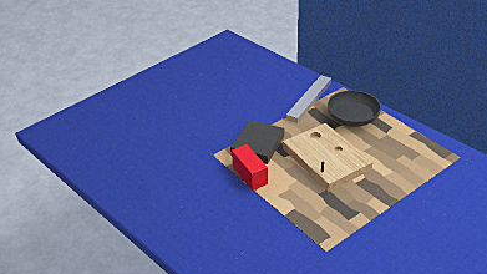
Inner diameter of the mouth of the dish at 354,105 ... 104 mm
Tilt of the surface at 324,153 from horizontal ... 0°
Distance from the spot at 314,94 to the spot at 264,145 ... 208 mm
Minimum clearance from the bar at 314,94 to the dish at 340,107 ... 38 mm
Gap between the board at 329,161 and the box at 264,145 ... 10 mm
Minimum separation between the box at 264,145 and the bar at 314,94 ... 50 mm
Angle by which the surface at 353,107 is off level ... 2°
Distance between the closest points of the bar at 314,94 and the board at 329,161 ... 49 mm
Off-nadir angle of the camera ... 51°
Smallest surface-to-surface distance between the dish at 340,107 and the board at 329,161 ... 24 mm
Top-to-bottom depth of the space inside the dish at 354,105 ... 21 mm
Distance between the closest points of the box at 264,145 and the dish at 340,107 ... 103 mm
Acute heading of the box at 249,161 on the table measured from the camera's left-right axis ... 61°
